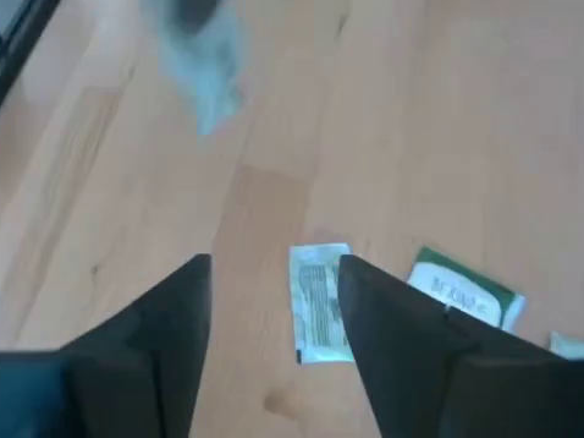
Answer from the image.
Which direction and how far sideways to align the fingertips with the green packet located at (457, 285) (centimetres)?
Right by 10.3 cm

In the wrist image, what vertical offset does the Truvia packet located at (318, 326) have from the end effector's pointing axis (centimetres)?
Down by 6.8 cm

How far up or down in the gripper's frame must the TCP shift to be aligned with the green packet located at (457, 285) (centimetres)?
Down by 4.8 cm

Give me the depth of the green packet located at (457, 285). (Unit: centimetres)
20.1 cm

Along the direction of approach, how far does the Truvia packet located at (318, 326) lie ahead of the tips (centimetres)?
7.5 cm

